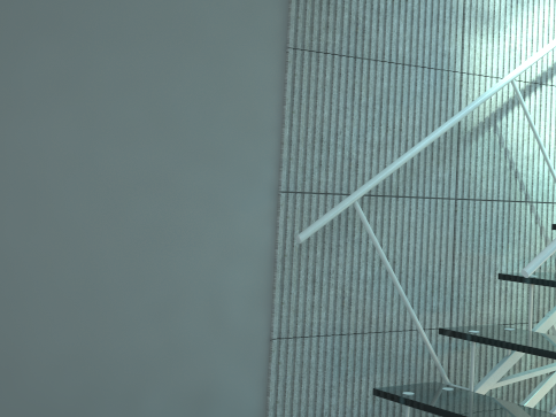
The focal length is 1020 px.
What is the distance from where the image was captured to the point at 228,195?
2786 millimetres

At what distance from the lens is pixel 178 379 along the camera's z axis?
2739mm

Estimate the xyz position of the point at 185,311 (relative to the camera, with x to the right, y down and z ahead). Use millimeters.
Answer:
(-236, 266, 2739)

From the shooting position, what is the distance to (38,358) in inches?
100

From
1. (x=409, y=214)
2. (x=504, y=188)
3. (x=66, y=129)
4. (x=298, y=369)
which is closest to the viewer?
(x=66, y=129)

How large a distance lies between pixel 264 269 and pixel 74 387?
1.92 feet

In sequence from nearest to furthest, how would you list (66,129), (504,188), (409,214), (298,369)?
(66,129) → (298,369) → (409,214) → (504,188)

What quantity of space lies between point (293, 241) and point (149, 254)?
1.39 feet

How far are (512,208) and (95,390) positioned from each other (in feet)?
4.82

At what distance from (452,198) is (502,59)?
1.67 ft

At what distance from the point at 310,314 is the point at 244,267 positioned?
10.1 inches

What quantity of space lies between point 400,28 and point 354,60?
0.65 feet

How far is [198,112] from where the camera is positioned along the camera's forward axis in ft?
8.94

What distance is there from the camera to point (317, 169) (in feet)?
9.59

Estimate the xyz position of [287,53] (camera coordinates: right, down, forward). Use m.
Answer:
(0.03, -0.44, 2.85)

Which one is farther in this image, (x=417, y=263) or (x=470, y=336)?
(x=417, y=263)

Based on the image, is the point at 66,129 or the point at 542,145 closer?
the point at 66,129

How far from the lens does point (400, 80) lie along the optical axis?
3.06 m

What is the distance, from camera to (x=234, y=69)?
9.11ft

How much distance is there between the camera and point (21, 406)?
253cm

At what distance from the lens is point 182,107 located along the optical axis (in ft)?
8.87

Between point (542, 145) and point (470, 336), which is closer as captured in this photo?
point (470, 336)

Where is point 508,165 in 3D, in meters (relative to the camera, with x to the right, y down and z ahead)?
(0.76, -0.14, 3.31)
